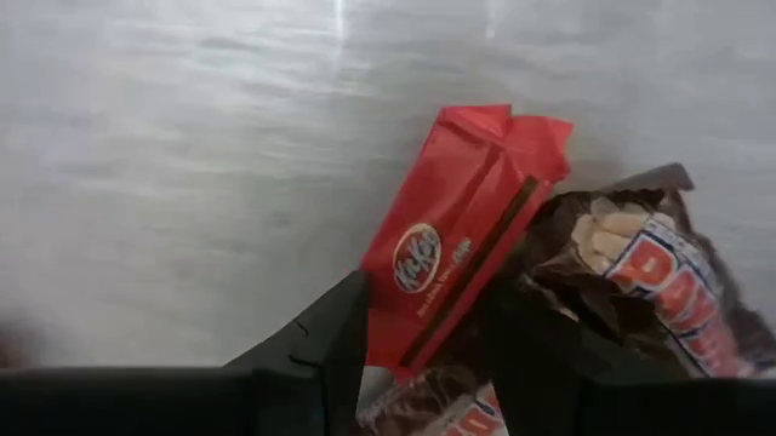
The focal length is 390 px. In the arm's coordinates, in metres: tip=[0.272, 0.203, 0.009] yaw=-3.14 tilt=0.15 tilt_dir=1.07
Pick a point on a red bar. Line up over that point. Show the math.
Red bar: at (455, 262)
Spot straight below the gripper: (426, 285)
Error right in the picture ≈ 0.007 m
Error up in the picture ≈ 0.012 m
Picture right, in the arm's axes = (cos(yaw), sin(yaw)) = (cos(-3.14), sin(-3.14)) = (-1.000, -0.002)
Picture up, in the arm's axes = (-sin(yaw), cos(yaw)) = (0.002, -1.000)
Move = error right × picture right + error up × picture up = 0.007 × (-1.000, -0.002) + 0.012 × (0.002, -1.000) = (-0.007, -0.012) m
Target = tip + move = (0.272, 0.203) + (-0.007, -0.012) = (0.265, 0.191) m
Distance to move = √((-0.007)² + (-0.012)²) = 0.014 m
Lined up before moving (within 0.02 m)? 0.014 < 0.02, so yes
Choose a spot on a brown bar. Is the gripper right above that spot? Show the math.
Brown bar: at (656, 291)
Spot straight below the gripper: (426, 285)
Error right in the picture ≈ 0.051 m
Error up in the picture ≈ 0.013 m
Picture right, in the arm's axes = (cos(yaw), sin(yaw)) = (cos(-3.14), sin(-3.14)) = (-1.000, -0.002)
Picture up, in the arm's axes = (-sin(yaw), cos(yaw)) = (0.002, -1.000)
Move = error right × picture right + error up × picture up = 0.051 × (-1.000, -0.002) + 0.013 × (0.002, -1.000) = (-0.051, -0.013) m
Target = tip + move = (0.272, 0.203) + (-0.051, -0.013) = (0.221, 0.190) m
Distance to move = √((-0.051)² + (-0.013)²) = 0.053 m
Lined up (within 0.02 m)? 0.053 ≥ 0.02, so no
